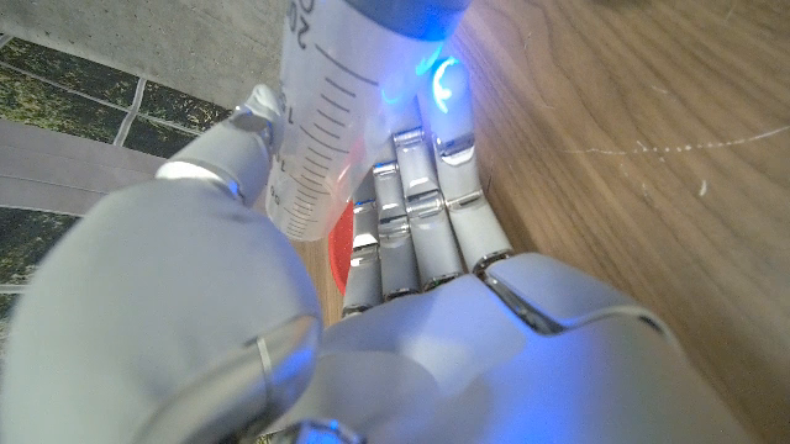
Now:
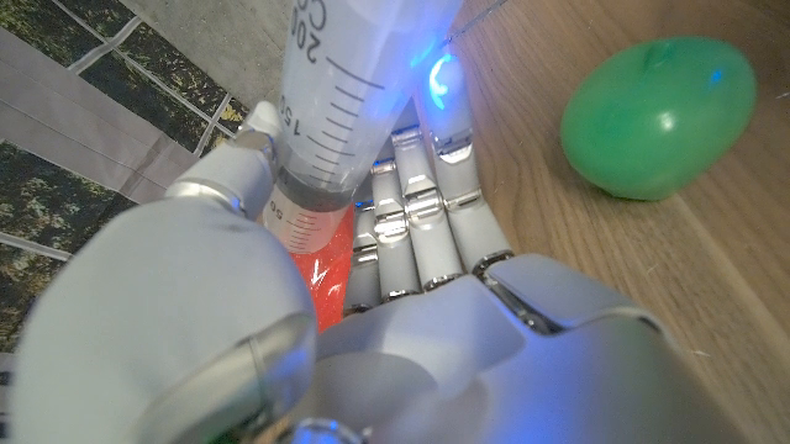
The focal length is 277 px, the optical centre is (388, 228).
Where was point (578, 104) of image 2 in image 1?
out of view
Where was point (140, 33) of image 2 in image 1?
[149, 92]
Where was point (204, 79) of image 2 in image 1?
[213, 108]
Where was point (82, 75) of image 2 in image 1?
[125, 146]
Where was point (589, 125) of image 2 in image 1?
out of view
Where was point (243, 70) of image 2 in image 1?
[242, 84]
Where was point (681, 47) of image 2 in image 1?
out of view
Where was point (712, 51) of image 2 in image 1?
out of view
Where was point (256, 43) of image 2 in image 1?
[242, 52]
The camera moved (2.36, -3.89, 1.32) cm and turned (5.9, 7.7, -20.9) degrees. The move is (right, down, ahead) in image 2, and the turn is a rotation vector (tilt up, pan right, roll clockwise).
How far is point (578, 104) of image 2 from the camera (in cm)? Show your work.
Same point in image 1: out of view, so can't triangulate
Depth ≈ 15.1 cm
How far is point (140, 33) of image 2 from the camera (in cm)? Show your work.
Same point in image 1: (149, 92)
Lens distortion: small, but non-square pixels can throw off triangulation
Depth ≈ 58.4 cm
